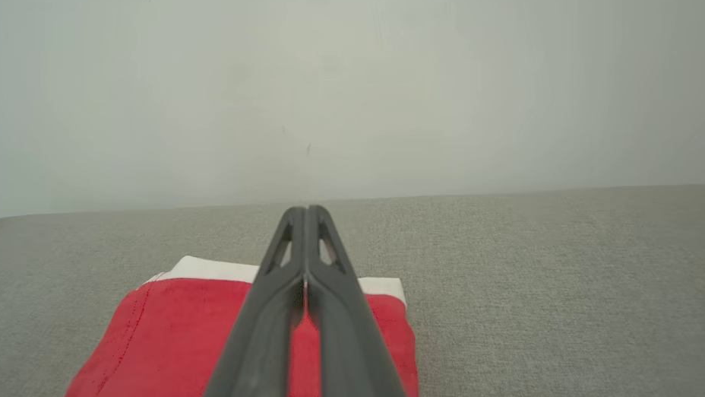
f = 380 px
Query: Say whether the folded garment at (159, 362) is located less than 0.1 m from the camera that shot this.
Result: no
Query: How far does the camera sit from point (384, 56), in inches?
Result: 20.1 in
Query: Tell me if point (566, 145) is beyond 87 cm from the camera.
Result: no
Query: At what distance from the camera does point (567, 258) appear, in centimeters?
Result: 28.5 cm
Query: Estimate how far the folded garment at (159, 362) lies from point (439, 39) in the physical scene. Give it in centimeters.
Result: 47.9 cm
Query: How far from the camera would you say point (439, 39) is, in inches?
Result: 19.6 in
